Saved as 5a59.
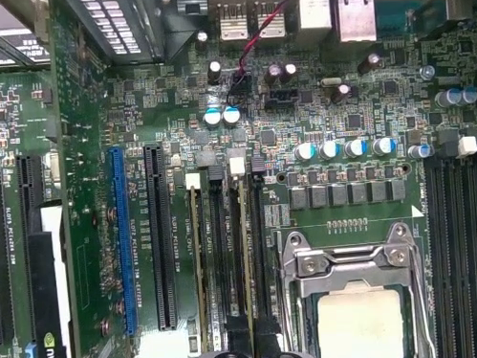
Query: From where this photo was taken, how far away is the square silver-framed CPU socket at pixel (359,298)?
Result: Looks like 19.1 cm.
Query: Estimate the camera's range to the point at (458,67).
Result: I'd say 20.6 cm.
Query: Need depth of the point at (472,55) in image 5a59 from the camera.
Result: Approximately 20.7 cm.
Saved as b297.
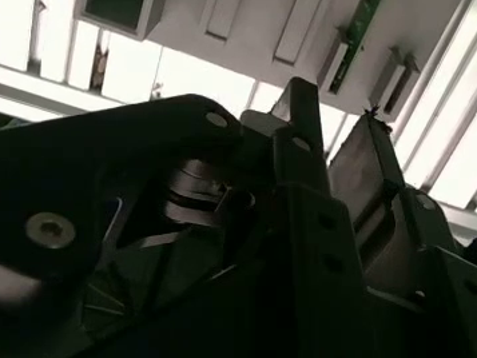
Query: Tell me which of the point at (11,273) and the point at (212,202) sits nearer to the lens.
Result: It's the point at (11,273).
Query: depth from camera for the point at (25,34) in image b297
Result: Approximately 34.1 cm.
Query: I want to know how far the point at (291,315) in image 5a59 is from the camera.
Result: Close to 19.2 cm.
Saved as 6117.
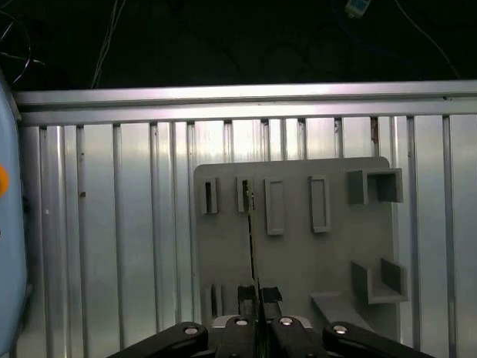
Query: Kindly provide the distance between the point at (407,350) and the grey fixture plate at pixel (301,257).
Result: Best guess: 22.8 cm.
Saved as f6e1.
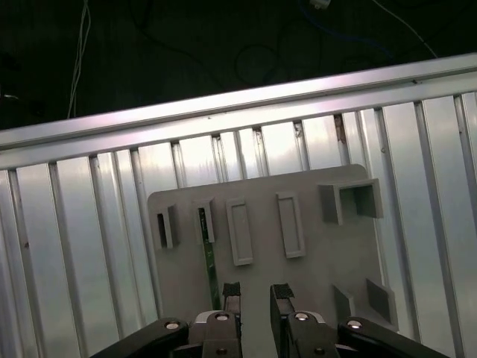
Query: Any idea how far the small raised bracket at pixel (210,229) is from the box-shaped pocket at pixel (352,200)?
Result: Somewhere around 13.5 cm.
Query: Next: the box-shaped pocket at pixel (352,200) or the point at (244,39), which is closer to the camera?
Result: Going with the box-shaped pocket at pixel (352,200).
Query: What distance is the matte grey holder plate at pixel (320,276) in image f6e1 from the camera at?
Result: 27.5 cm from the camera.
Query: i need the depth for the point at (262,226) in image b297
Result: Depth: 9.7 cm.
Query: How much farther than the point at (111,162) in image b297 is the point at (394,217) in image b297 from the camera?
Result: Looks like 3.0 cm.
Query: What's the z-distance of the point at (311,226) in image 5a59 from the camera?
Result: About 19.7 cm from the camera.
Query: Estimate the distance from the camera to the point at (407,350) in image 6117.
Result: Roughly 9.4 cm from the viewpoint.
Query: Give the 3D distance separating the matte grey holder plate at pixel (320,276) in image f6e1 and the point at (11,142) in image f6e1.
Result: Looks like 32.0 cm.
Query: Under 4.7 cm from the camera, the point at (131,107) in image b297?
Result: no
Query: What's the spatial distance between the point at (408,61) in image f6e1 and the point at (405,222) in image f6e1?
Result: 108.0 cm
